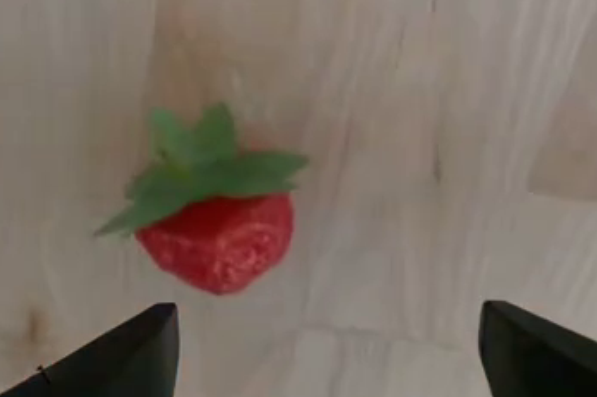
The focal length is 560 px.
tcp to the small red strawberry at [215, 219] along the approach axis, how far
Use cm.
1.4cm.
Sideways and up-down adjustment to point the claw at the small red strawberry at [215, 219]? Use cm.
2.2cm left and 1.7cm up.
